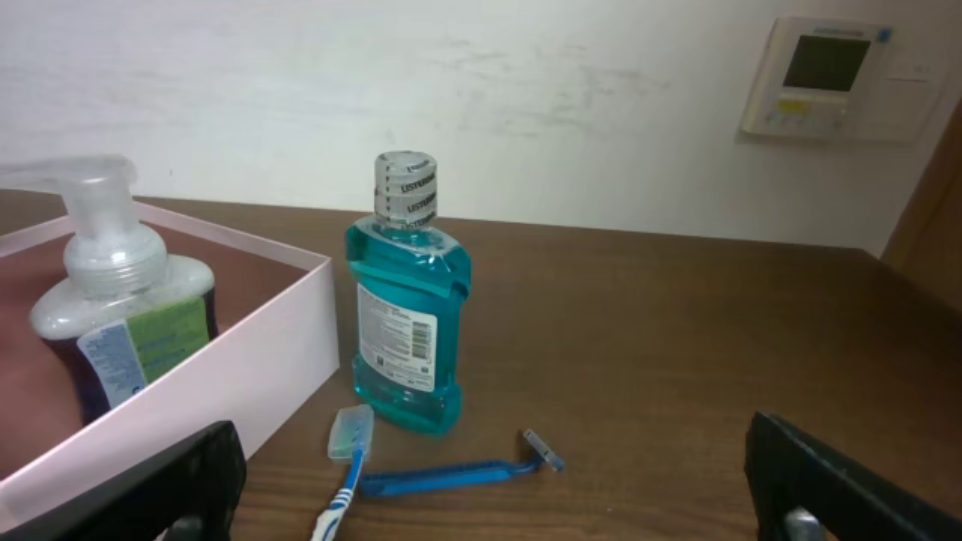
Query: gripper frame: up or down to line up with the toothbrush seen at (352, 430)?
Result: down
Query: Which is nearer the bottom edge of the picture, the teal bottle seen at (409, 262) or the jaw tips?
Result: the jaw tips
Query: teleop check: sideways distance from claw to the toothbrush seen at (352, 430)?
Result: left: 78 millimeters
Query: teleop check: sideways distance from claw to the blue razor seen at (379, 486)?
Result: left: 55 millimeters
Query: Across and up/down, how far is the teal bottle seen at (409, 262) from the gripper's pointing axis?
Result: left: 36 millimeters, down: 31 millimeters
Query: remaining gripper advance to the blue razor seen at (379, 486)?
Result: 123 millimeters
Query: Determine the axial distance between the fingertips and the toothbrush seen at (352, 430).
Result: 160 millimeters
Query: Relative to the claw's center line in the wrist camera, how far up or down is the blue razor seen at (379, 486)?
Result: down: 151 millimeters
